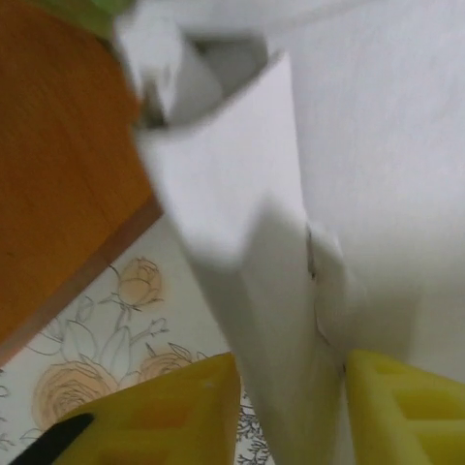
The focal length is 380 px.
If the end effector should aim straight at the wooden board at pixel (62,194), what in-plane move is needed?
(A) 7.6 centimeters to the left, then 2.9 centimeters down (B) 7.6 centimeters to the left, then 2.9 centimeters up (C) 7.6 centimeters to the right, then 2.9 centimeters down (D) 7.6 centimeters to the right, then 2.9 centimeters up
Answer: B
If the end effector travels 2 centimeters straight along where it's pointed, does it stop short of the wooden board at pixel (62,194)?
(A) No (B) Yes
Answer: B
